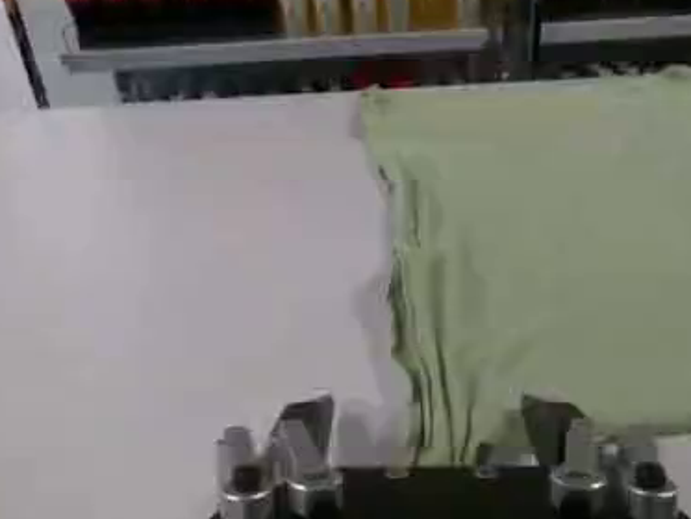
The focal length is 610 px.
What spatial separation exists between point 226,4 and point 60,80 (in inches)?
27.03

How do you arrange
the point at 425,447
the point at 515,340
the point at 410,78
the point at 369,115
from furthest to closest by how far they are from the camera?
1. the point at 410,78
2. the point at 369,115
3. the point at 515,340
4. the point at 425,447

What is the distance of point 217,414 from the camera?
250 millimetres

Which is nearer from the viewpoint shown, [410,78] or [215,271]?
[215,271]

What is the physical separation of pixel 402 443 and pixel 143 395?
0.369ft

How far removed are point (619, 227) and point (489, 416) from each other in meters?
0.183

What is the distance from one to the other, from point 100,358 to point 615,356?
23.2cm

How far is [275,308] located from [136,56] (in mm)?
1148

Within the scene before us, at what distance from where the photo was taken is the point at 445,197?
40.8 cm

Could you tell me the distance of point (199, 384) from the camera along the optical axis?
267 millimetres

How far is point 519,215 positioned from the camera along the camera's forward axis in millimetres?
380

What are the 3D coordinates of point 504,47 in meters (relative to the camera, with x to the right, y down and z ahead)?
(0.330, -0.437, 1.239)

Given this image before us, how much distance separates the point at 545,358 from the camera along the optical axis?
0.264 m

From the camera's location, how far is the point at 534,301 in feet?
0.988

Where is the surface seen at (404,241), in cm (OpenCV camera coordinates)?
(3.5, -1.0, 35.6)

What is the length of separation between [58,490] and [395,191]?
27.0cm

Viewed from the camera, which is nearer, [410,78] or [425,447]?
[425,447]

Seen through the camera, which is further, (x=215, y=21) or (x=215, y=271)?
(x=215, y=21)

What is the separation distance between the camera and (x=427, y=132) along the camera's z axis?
0.520 metres

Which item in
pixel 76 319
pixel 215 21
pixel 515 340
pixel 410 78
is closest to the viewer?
pixel 515 340

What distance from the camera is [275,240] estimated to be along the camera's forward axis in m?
0.377

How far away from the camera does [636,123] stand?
1.679 ft

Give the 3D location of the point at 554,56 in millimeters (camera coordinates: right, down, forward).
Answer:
(524, -507, 1491)
